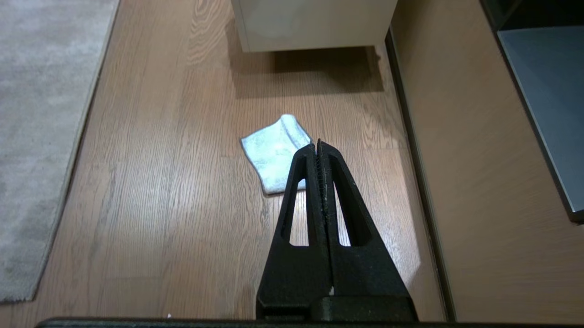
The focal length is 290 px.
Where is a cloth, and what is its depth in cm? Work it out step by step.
Pixel: (270, 146)
Opposite edges: (255, 169), (310, 137)
Size in pixels = √((310 − 255)² + (169 − 137)²) = 64 px
True size ≈ 16.2 cm
Distance = focal length × true size / size in pixels = 290 × 16.2 / 64 = 73.4 cm
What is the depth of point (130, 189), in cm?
75.0
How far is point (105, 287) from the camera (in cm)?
65.8
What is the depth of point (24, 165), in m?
0.773
